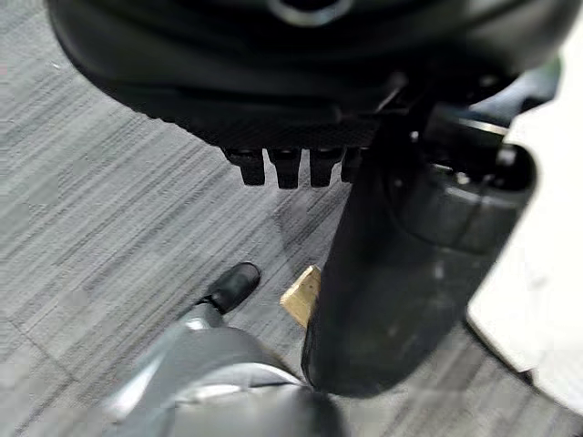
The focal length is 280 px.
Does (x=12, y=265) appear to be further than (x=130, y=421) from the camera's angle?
Yes

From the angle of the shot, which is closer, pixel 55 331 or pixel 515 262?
pixel 515 262

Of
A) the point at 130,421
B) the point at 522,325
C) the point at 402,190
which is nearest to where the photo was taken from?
the point at 402,190

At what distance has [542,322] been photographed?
301mm

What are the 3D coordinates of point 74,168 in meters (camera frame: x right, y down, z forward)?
(-0.465, -0.123, 0.552)

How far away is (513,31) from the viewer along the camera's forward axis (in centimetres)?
4.1

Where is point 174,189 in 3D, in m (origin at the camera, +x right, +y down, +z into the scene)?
(-0.279, -0.086, 0.585)

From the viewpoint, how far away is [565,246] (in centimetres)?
31.7

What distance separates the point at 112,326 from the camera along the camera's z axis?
0.534 meters

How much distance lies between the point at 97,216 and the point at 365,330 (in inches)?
25.59

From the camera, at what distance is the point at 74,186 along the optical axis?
21.60 inches

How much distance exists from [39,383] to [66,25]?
2.341ft

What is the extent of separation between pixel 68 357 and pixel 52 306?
0.330 ft

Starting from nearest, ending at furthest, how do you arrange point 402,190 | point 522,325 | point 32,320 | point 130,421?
1. point 402,190
2. point 130,421
3. point 522,325
4. point 32,320

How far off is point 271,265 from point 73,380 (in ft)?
1.387

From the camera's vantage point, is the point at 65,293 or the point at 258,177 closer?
the point at 258,177

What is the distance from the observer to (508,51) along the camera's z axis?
0.044m

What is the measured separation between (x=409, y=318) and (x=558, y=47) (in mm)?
57

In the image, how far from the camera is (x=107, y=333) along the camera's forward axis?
53.2 cm

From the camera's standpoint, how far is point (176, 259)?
0.570 metres

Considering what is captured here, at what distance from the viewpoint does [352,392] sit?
0.255 ft

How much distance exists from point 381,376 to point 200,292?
22.11 inches

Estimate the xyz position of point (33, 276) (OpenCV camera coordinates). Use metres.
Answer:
(-0.516, 0.087, 0.517)
